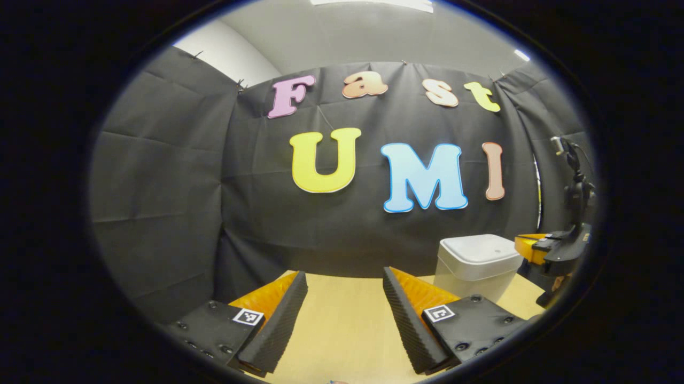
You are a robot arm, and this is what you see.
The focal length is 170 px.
est. distance the garbage bin @ (475, 266) to the spot at pixel (360, 279) - 61.6 centimetres
distance camera to the garbage bin @ (475, 266) - 26.1 centimetres
the spot at pixel (355, 161) distance to camera - 78.6 centimetres
how much farther the spot at pixel (251, 182) is than the spot at pixel (343, 286) - 17.3 centimetres
the spot at pixel (325, 258) depth estimate - 81.0 centimetres
estimated depth of the spot at pixel (291, 216) - 82.8 centimetres
